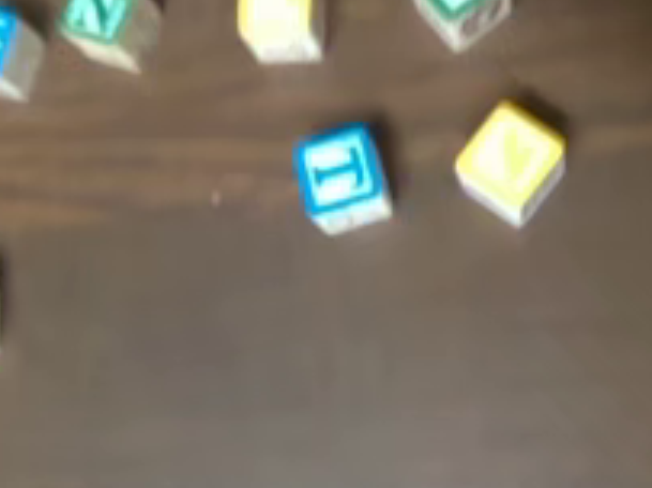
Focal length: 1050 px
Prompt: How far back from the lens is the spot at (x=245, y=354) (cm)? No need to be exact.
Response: 43

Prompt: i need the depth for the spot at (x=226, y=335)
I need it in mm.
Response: 432

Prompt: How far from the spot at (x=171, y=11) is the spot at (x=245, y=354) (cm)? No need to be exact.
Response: 16

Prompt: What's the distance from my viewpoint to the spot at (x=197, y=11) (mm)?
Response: 468

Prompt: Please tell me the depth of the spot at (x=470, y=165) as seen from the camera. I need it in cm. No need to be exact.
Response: 39

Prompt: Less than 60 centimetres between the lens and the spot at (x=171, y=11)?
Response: yes

